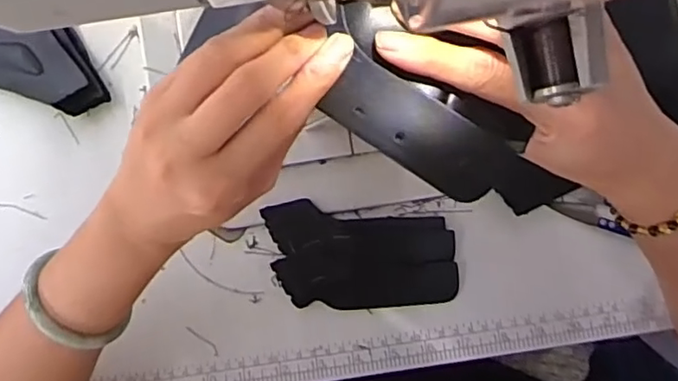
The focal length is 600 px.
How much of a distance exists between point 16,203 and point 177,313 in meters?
0.15

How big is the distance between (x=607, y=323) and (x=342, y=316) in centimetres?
18.8

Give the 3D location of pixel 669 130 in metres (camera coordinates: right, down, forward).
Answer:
(0.158, -0.029, 0.285)

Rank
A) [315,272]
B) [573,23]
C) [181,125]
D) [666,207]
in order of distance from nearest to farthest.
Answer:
[573,23]
[181,125]
[666,207]
[315,272]

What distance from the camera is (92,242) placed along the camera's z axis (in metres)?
0.29

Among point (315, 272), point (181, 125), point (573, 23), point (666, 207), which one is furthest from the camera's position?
point (315, 272)

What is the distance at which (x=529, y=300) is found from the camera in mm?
428

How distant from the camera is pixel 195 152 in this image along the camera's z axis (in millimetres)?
229

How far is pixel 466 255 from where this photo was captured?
1.424ft

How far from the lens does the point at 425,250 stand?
42.9cm

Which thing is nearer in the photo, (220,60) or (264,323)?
(220,60)

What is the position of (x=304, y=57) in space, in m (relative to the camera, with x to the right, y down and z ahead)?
(-0.014, -0.053, 0.238)

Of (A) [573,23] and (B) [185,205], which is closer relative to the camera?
(A) [573,23]

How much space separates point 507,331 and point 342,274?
12.4cm

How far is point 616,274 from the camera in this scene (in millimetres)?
429

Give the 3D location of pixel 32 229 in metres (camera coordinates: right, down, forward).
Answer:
(-0.229, 0.029, 0.446)

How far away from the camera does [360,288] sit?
1.395 feet

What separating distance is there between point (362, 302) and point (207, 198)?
8.52 inches

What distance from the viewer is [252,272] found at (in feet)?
1.43

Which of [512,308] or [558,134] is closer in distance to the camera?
[558,134]

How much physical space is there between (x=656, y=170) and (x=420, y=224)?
0.574 feet

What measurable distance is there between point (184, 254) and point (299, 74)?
9.52 inches

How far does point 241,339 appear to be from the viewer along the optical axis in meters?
0.43
